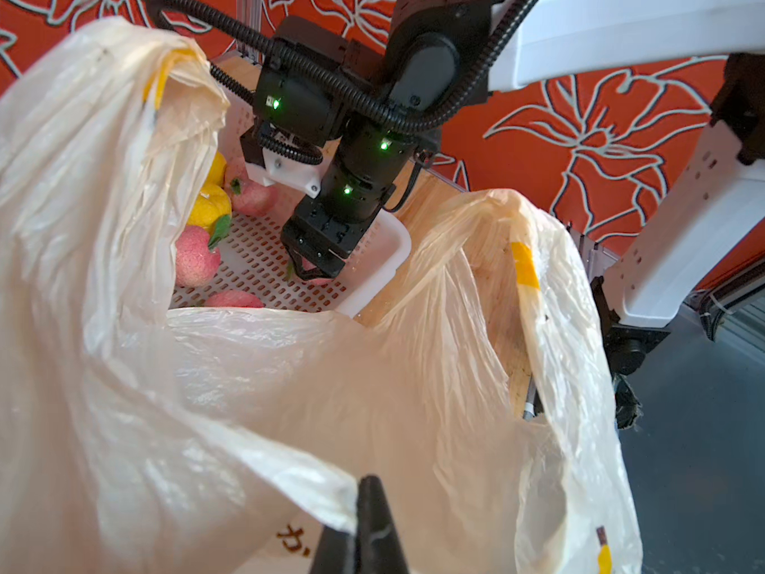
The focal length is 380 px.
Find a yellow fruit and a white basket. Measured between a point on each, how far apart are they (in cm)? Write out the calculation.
Yellow fruit: pixel (212, 208), depth: about 44.5 cm
White basket: pixel (253, 268), depth: about 47.1 cm
Difference in the image plane: about 7.8 cm
Depth difference = 47.1 - 44.5 = 2.6 cm
Total distance = sqrt(difference in the image plane^2 + depth difference^2) = sqrt(7.8^2 + 2.6^2) = 8.2 cm
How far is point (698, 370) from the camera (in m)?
0.60
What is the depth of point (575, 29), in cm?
21.1
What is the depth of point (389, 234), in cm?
43.7
